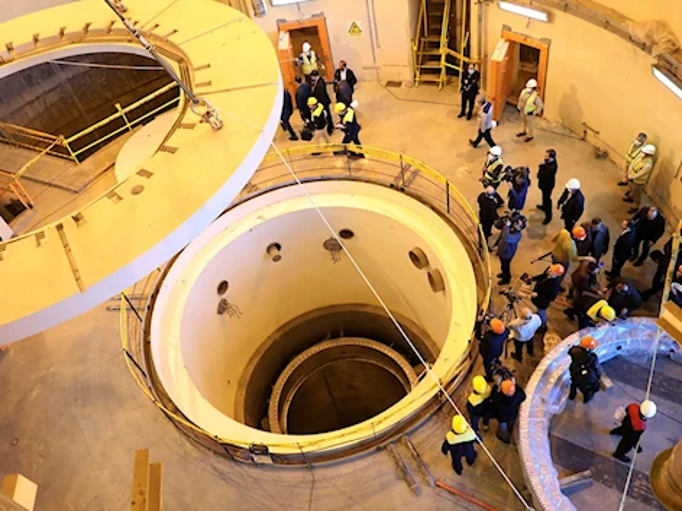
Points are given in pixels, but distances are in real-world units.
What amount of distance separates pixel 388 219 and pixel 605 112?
4846mm

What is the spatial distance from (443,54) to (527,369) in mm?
8284

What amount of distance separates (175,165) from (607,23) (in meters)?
8.15

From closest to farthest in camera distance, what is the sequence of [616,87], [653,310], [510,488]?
[510,488] → [653,310] → [616,87]

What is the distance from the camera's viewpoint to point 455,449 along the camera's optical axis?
732 centimetres

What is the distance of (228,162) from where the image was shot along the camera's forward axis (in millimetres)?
6581

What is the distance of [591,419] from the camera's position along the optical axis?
26.5ft

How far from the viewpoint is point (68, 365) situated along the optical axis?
10026 millimetres

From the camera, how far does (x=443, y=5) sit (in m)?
14.1

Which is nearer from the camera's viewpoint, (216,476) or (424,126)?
(216,476)

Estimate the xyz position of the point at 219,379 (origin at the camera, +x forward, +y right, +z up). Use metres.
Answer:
(12.63, -2.70, -2.77)

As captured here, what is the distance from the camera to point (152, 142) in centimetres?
1333

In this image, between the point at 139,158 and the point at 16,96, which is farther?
the point at 16,96

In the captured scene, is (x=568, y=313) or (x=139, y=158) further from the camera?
(x=139, y=158)

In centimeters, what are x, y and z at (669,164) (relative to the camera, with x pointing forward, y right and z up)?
(1006, 589, 164)

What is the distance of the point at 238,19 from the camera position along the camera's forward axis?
872 cm

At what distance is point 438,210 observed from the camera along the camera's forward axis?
430 inches

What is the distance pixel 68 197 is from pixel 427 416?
9368 mm

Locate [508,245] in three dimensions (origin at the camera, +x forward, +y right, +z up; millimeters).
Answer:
(9206, 2742, 166)

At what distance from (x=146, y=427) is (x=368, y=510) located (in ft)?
12.4

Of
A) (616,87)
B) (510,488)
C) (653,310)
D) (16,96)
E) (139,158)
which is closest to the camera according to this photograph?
(510,488)

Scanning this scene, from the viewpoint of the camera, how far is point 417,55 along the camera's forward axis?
568 inches

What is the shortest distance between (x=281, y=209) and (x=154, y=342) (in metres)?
3.78
